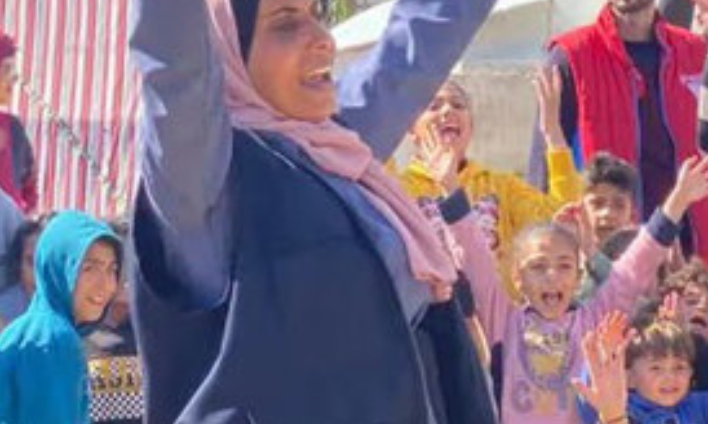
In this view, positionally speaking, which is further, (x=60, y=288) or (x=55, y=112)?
(x=55, y=112)

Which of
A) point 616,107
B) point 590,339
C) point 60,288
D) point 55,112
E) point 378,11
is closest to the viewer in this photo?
point 590,339

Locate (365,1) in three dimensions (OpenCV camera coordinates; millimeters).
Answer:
(199, -3585, 43504)

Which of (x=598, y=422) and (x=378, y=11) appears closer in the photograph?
(x=598, y=422)

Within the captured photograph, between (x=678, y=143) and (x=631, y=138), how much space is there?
181 millimetres

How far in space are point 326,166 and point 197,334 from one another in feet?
1.14

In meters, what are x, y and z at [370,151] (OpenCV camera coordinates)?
(0.03, -0.10, 4.20)

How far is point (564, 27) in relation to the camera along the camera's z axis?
68.9 feet

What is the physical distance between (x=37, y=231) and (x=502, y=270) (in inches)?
60.0

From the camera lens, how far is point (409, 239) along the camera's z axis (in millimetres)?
3972

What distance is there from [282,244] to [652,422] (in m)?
3.83

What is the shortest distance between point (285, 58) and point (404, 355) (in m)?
0.49

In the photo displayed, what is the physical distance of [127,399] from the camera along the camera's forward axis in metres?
7.69

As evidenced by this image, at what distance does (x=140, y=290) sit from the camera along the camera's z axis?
388cm

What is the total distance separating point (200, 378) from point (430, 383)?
1.37 feet

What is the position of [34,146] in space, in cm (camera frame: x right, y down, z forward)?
(-165, -34, 1315)

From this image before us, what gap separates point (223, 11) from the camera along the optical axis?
3954 mm

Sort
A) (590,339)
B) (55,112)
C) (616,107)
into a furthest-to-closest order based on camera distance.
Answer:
1. (55,112)
2. (616,107)
3. (590,339)

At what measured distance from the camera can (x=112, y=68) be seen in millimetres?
13359

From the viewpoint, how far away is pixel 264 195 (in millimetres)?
3866

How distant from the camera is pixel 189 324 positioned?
385cm

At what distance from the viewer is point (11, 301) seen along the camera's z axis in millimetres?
8089

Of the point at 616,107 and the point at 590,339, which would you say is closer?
the point at 590,339
